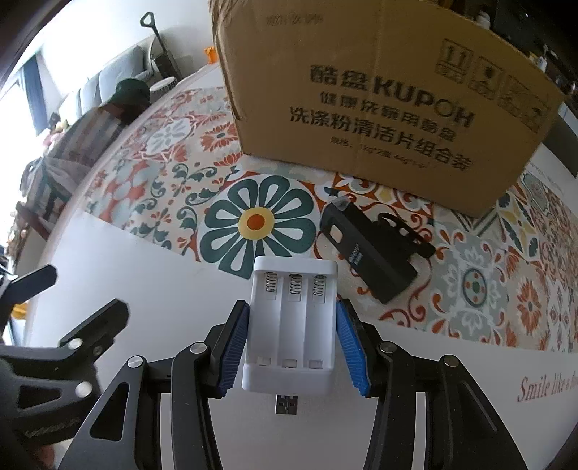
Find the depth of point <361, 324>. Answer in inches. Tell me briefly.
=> Point <361, 324> appears at a camera distance of 3.6 inches.
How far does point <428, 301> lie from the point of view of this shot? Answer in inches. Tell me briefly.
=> Along the camera's viewing axis, point <428, 301> is 5.2 inches out.
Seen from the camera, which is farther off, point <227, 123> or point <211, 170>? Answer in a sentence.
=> Between point <227, 123> and point <211, 170>, the greater distance from the camera belongs to point <227, 123>.
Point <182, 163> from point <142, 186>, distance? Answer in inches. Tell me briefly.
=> Straight-line distance, point <182, 163> to point <142, 186>: 2.1 inches.
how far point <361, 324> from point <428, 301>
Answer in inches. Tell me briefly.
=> The distance of point <361, 324> from point <428, 301> is about 3.0 inches.
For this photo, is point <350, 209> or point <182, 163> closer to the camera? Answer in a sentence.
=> In this photo, of point <350, 209> and point <182, 163>, the one closer to the camera is point <350, 209>.
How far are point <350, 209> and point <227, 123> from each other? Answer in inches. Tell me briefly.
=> The 3D distance between point <350, 209> and point <227, 123> comes to 7.9 inches.
